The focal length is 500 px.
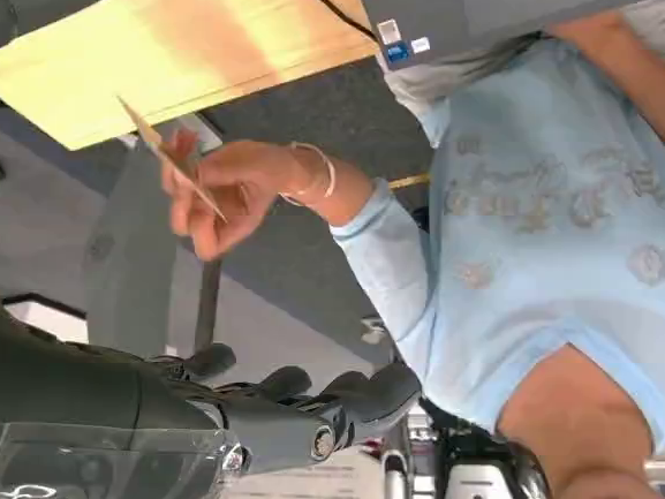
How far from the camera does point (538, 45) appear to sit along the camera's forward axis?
0.651 m

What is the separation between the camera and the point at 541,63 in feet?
2.082

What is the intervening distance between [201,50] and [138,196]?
105.0 cm

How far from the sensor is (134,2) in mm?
443

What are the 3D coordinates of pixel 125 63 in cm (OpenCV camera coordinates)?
(-21.5, -19.2, 50.2)

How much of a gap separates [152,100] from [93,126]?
0.300ft

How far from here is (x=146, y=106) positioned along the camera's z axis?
21.99 inches

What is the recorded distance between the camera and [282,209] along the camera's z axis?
214.5 centimetres

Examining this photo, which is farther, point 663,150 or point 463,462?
point 463,462

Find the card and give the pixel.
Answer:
(175, 159)

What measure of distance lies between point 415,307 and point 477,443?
1.296 meters

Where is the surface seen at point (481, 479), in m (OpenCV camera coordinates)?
(0.485, 0.758, 1.662)

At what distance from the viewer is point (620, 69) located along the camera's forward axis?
0.546 m

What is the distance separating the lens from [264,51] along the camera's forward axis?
0.501m

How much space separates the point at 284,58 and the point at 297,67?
1.8cm

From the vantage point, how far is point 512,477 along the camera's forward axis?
64.22 inches
